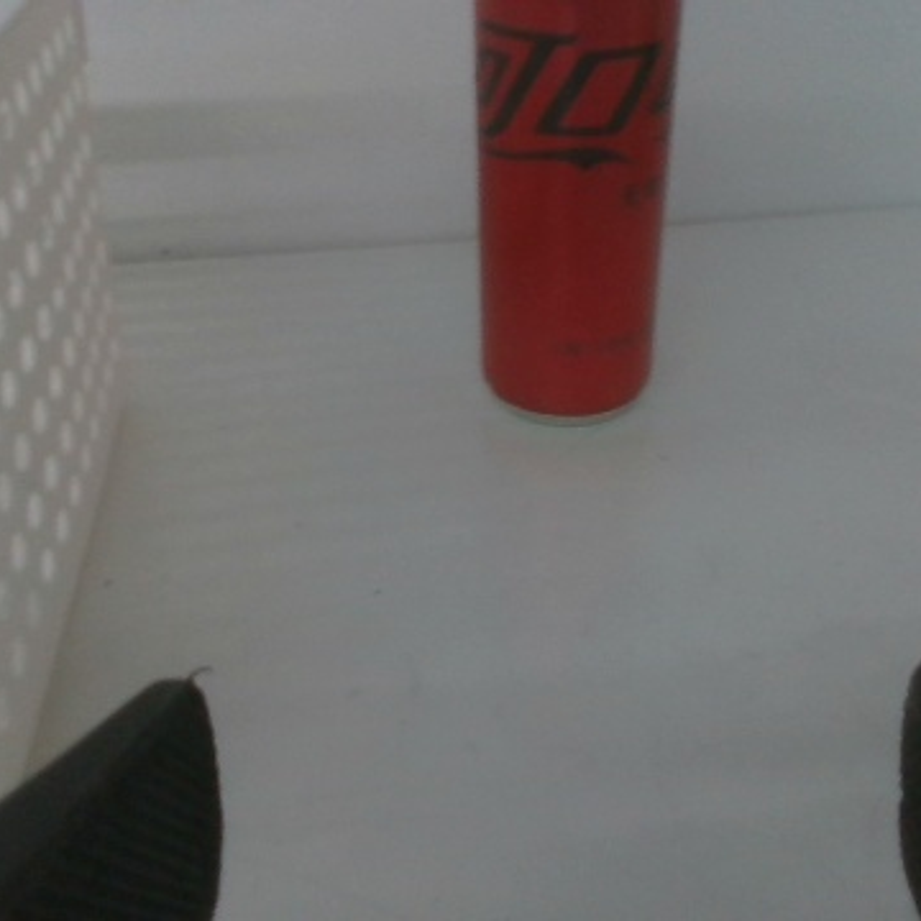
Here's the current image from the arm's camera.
From the fingertips, how far forward (along the gripper axis) is the can (inches)?
8.6
Which way is the can from the fingertips, left or right, and how far (inches)? Count left as positive.
-0.5
Tell me the up/down offset of the can relative to the end effector's line of sight in the wrist image. Use inches. Positive means up.
0.7
